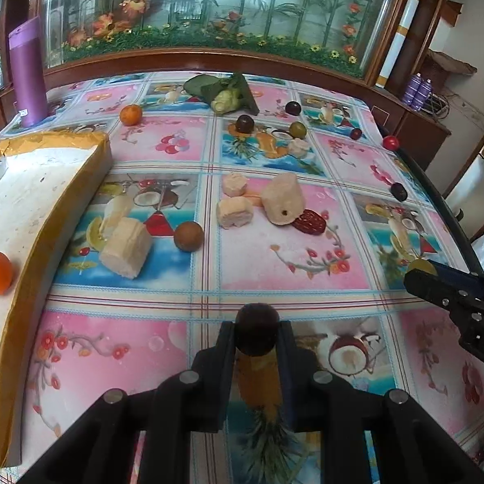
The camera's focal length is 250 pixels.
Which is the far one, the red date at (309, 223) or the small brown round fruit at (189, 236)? The red date is the more distant one.
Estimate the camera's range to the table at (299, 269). Around 19 centimeters.
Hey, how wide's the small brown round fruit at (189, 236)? About 2 centimeters, judging by the image.
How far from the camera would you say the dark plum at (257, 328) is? That's 11 centimeters.
